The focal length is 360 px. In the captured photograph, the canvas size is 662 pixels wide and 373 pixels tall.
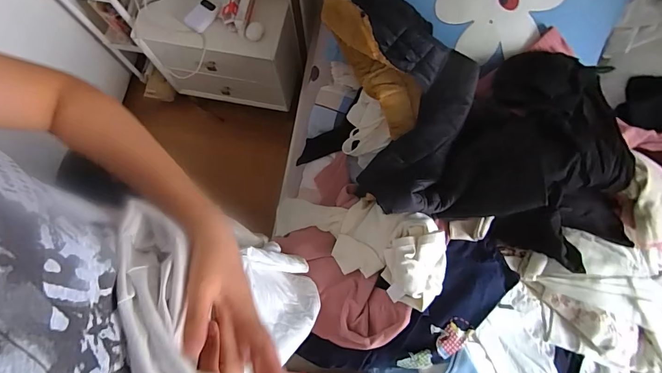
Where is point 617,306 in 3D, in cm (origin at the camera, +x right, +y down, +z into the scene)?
(57.4, 24.1, 72.4)

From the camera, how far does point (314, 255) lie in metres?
0.850

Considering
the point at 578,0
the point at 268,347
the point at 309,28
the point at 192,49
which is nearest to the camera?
the point at 268,347

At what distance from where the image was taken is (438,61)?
72.8 centimetres

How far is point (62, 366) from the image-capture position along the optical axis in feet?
0.641

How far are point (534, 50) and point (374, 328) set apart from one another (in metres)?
0.651

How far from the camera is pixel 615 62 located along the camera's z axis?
0.896 metres

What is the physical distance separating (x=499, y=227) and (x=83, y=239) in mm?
783

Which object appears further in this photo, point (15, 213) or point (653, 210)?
point (653, 210)

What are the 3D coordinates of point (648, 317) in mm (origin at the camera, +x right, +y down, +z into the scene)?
(633, 261, 721)

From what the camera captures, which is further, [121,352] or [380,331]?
[380,331]

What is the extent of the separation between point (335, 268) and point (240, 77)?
0.728m

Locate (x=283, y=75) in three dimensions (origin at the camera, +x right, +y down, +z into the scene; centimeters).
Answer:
(-17.6, -41.2, 134.8)

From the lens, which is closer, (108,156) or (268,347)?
(268,347)

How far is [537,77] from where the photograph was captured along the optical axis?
71.9 centimetres

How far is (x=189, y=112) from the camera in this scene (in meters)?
1.433

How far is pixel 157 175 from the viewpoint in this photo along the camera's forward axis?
357mm

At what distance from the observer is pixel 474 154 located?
2.550 ft

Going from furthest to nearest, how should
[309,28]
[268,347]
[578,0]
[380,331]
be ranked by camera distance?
[309,28] > [578,0] > [380,331] > [268,347]

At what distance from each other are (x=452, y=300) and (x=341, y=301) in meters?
0.230

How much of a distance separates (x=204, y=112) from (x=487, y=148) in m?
1.095

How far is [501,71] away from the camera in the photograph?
0.745 meters

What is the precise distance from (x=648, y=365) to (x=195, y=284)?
90.4cm
